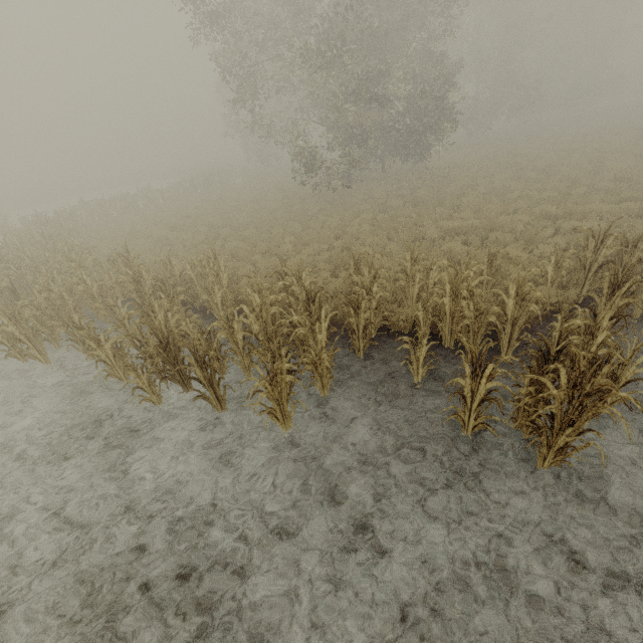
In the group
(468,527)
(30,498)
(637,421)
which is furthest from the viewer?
(30,498)

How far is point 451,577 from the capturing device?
373 cm

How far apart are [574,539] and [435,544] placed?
1.63 meters

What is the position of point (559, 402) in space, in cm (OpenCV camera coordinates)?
(303, 103, 409)

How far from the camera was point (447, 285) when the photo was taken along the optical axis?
242 inches

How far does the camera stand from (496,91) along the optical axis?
31.6 meters

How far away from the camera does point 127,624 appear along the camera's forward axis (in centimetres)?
380

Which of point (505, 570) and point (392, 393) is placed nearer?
point (505, 570)

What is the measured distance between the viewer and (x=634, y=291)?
17.7 ft

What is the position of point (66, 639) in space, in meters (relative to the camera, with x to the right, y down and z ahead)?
(-2.98, 3.71, 3.76)

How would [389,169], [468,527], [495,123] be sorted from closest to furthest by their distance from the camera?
1. [468,527]
2. [389,169]
3. [495,123]

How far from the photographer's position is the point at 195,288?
10.8 meters

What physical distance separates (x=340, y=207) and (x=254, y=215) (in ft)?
17.1

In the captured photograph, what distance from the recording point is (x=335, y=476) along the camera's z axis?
4.95m

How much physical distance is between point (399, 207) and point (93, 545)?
1654 cm

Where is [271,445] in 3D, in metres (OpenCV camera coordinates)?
(-0.87, 2.16, 5.60)

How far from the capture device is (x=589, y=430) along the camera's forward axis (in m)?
3.91

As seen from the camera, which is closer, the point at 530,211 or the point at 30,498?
the point at 30,498

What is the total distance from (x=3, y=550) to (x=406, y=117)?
933 inches

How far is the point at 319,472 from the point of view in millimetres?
5043

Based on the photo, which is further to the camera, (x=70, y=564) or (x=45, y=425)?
(x=45, y=425)

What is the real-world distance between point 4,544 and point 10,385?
5070 millimetres

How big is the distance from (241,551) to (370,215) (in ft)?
47.3
